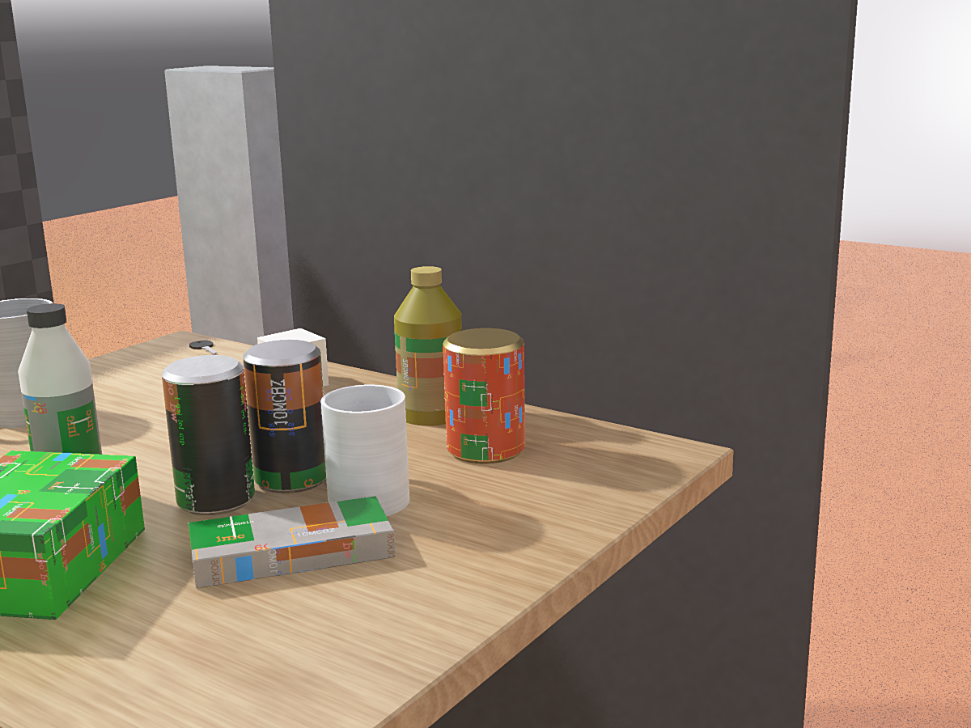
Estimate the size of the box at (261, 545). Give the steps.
Physical size ≈ 14.8 cm
Edges: (192, 555), (391, 527)
Apparent size = √((391 − 192)² + (555 − 527)²) = 201 px
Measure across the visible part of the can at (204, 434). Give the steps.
Physical size ≈ 6.3 cm
Edges: (169, 439), (248, 430)
Apparent size = √((248 − 169)² + (439 − 430)²) = 80 px
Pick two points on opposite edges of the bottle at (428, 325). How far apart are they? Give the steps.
Physical size ≈ 15.8 cm
Edges: (428, 266), (428, 425)
Apparent size = 425 − 266 = 159 px
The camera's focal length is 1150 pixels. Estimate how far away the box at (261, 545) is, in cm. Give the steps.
Distance = focal length × physical size / apparent size = 1150 × 14.8 / 201 = 84.7 cm
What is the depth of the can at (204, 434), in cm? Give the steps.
Distance = focal length × physical size / apparent size = 1150 × 6.3 / 80 = 90.6 cm
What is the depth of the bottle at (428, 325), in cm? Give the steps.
Distance = focal length × physical size / apparent size = 1150 × 15.8 / 159 = 114.3 cm
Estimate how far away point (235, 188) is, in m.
3.13
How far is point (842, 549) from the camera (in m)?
2.37
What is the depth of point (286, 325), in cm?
329.2
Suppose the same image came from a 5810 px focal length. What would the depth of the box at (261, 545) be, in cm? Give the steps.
Distance = focal length × physical size / apparent size = 5810 × 14.8 / 201 = 427.8 cm
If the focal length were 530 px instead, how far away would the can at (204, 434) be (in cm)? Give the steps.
Distance = focal length × physical size / apparent size = 530 × 6.3 / 80 = 41.7 cm
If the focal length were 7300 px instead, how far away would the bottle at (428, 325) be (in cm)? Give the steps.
Distance = focal length × physical size / apparent size = 7300 × 15.8 / 159 = 725.4 cm
